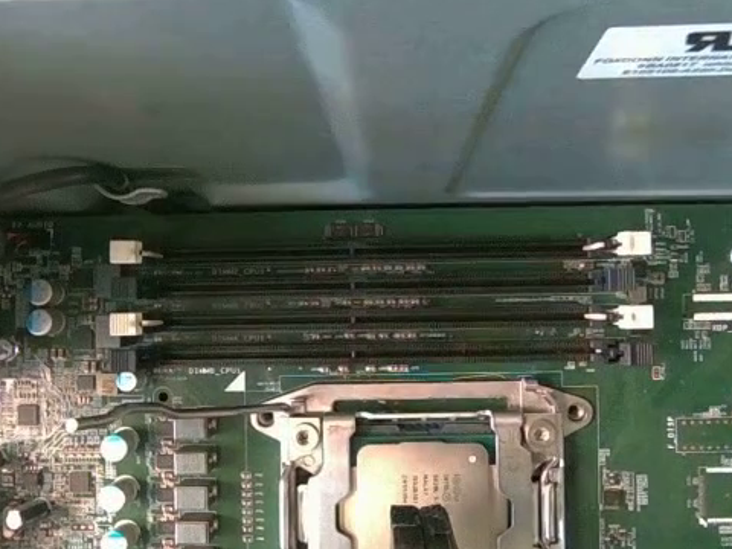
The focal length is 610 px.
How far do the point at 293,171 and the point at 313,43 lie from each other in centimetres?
8.0

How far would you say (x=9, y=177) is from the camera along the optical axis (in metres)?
0.154

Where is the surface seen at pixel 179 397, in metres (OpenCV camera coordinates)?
(-0.058, 0.038, 0.187)

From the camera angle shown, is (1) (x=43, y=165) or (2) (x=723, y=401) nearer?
(1) (x=43, y=165)

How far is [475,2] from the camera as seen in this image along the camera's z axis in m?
0.064

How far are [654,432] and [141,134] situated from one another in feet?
0.537

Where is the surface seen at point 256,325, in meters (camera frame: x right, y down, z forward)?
(-0.033, 0.016, 0.185)

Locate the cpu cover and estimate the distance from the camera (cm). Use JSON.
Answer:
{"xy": [311, 488], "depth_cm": 17.5}

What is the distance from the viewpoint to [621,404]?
18.0cm

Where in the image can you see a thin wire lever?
(121, 407)

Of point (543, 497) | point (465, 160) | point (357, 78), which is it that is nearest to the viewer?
point (357, 78)

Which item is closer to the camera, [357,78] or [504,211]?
[357,78]

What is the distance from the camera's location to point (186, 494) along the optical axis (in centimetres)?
17.7

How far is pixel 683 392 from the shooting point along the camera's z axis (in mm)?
179

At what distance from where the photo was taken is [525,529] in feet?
0.566

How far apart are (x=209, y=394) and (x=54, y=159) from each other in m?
0.081

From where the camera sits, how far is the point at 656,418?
7.06 inches

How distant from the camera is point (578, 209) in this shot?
183 mm

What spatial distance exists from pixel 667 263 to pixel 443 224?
2.74 inches
